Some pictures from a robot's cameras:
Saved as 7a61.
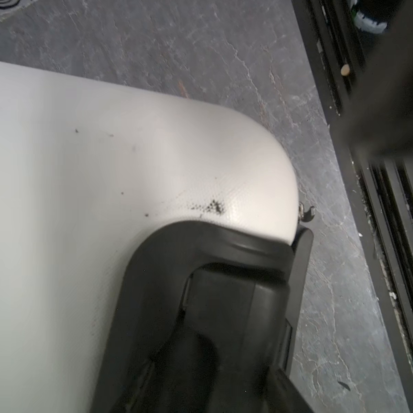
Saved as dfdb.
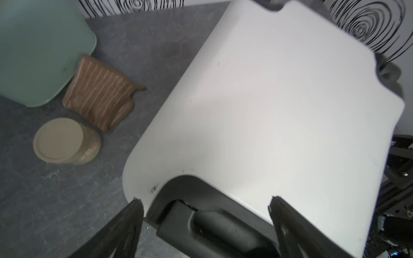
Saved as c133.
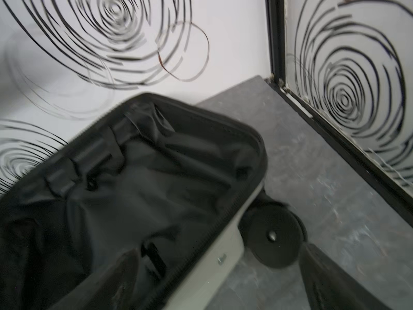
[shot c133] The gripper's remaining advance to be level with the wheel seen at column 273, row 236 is 62 millimetres.
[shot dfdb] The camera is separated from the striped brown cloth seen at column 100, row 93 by 343 millimetres.
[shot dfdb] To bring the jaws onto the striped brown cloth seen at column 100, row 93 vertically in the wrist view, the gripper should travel 5 millimetres up.
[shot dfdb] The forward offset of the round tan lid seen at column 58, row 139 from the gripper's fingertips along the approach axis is 166 millimetres.
